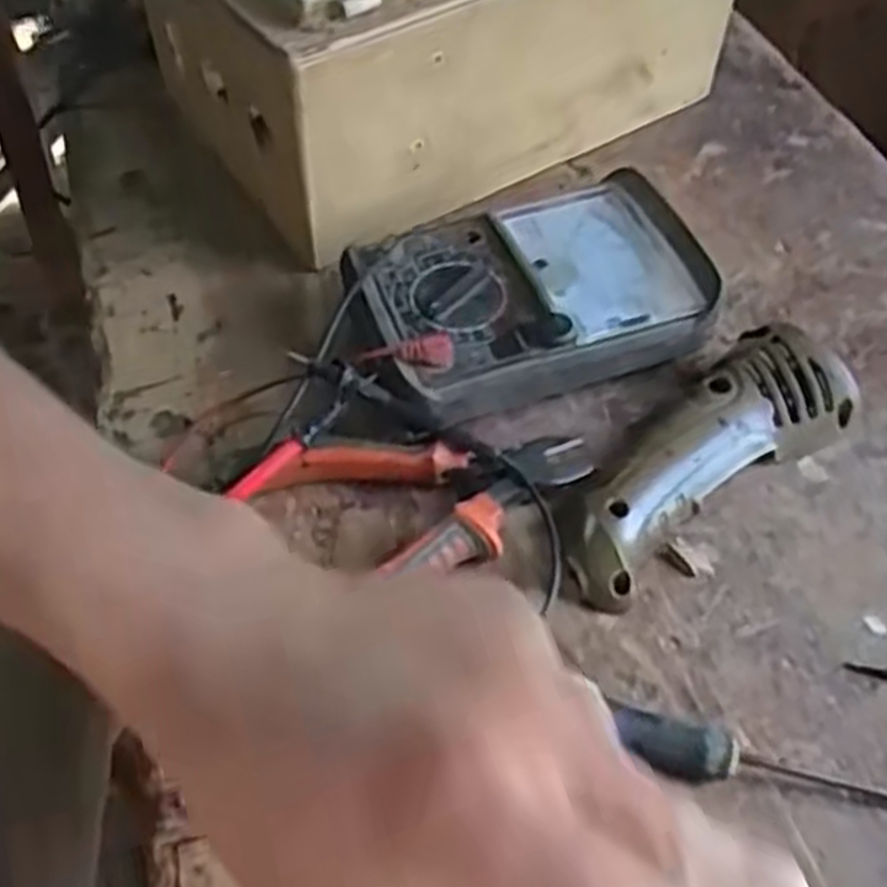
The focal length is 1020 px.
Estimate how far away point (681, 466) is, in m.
0.431
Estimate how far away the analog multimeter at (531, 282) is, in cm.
50.1
